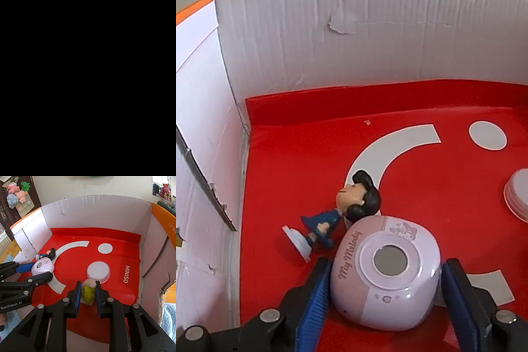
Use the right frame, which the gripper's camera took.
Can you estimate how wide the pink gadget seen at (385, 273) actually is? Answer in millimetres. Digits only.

44

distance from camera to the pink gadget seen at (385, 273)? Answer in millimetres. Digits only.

103

